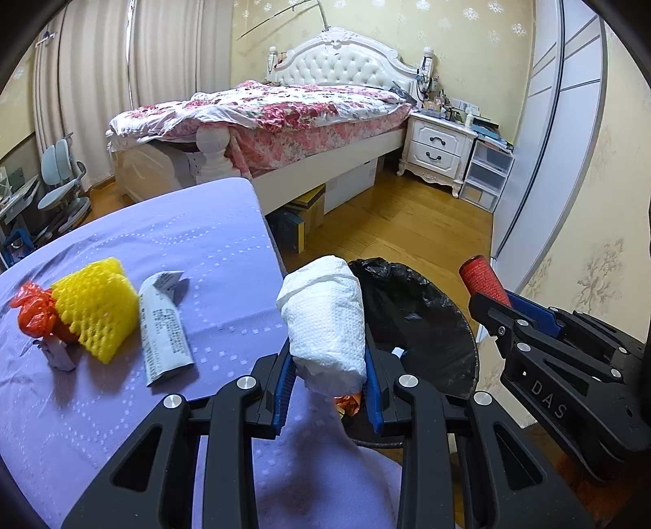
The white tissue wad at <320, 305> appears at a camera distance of 3.9 inches.
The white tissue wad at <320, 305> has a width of 1.2 inches.
